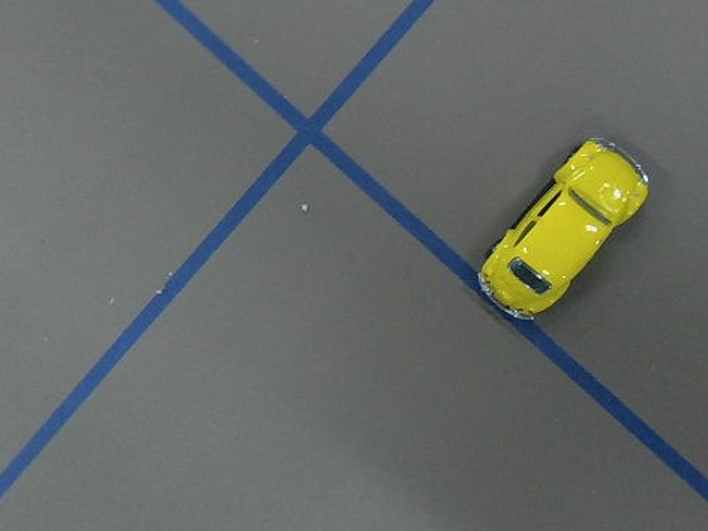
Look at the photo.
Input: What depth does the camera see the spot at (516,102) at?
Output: 41.1 centimetres.
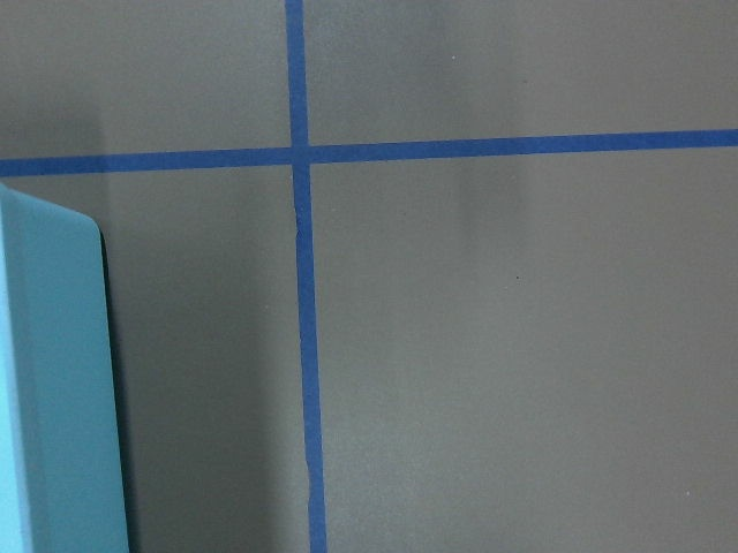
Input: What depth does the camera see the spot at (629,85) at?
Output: 31.9 centimetres.
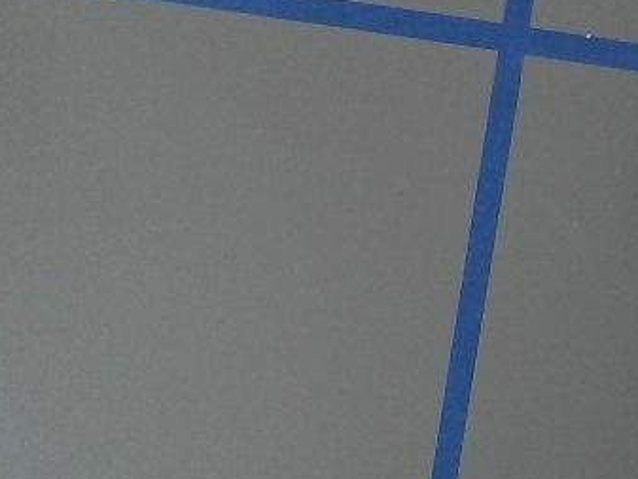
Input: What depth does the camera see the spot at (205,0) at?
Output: 32.7 centimetres.
